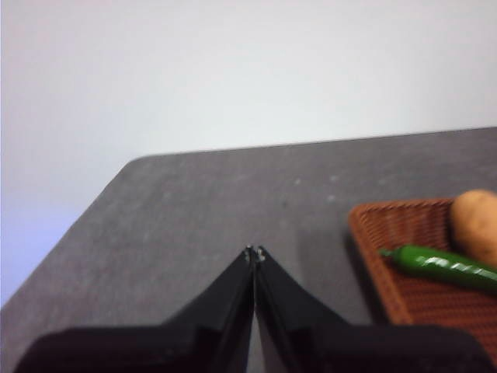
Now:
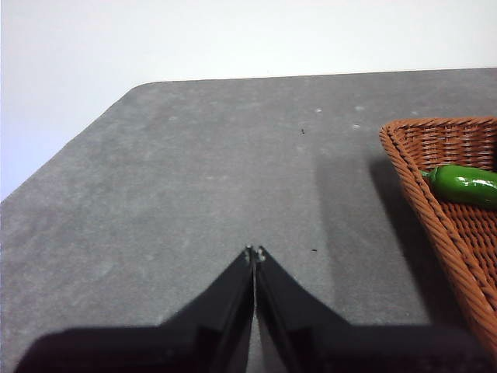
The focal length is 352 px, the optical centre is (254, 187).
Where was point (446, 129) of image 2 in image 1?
[405, 210]
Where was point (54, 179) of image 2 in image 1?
[62, 265]
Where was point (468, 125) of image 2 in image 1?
[423, 206]
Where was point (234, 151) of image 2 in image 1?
[224, 228]
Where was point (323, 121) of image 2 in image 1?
[302, 193]
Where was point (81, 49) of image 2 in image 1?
[79, 130]
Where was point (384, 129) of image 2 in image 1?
[352, 212]
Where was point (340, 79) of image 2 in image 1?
[316, 148]
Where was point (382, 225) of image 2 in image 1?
[356, 300]
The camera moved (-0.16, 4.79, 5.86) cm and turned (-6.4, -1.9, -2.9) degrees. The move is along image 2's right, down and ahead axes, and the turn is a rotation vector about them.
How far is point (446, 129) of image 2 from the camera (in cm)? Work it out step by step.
Same point in image 1: (405, 210)
Lens distortion: small
Without the rotation = (405, 210) rotated by (6.4, 1.9, 2.9) degrees = (418, 179)
Parallax in y = 179 − 129 = 50 px
Pixels from centre = 179 − 187 = -8 px
Depth = (focal length × move down − pixels from centre × move ahead) ÷ parallax = (352 × 4.79 − (-8) × 5.86) ÷ 50 = (1686.08 − (-46.88)) ÷ 50 = 1732.96 ÷ 50 = 34.7 cm
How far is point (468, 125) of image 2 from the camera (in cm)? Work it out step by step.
Same point in image 1: (423, 206)
Lens distortion: small
Without the rotation = (423, 206) rotated by (6.4, 1.9, 2.9) degrees = (437, 176)
Parallax in y = 176 − 125 = 51 px
Pixels from centre = 176 − 187 = -11 px
Depth = (focal length × move down − pixels from centre × move ahead) ÷ parallax = (352 × 4.79 − (-11) × 5.86) ÷ 51 = (1686.08 − (-64.46)) ÷ 51 = 1750.54 ÷ 51 = 34.3 cm
